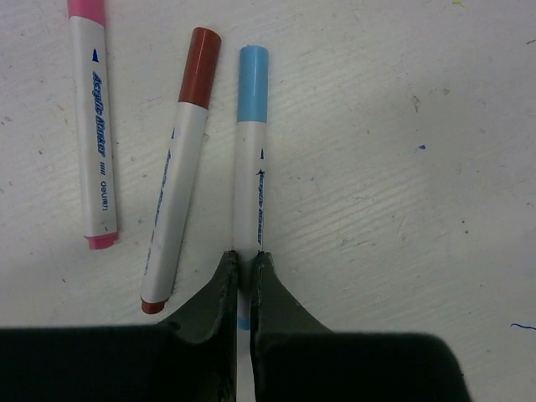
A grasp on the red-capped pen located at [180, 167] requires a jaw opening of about 1.3 centimeters.
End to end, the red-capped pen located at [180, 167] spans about 12.3 centimeters.
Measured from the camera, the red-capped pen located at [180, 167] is 13.7 centimeters away.
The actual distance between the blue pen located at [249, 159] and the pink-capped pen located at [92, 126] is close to 6.5 centimeters.
